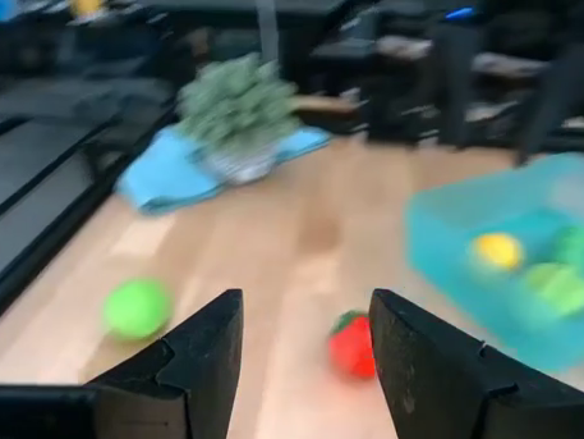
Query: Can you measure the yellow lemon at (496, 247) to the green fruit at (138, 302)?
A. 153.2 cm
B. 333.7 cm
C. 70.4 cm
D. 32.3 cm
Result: D
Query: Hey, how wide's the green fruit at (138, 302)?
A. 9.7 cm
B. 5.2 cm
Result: B
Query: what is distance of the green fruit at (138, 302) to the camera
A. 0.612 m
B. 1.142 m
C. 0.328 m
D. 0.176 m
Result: C
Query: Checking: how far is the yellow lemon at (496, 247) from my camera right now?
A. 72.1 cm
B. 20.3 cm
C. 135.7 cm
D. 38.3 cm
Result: D
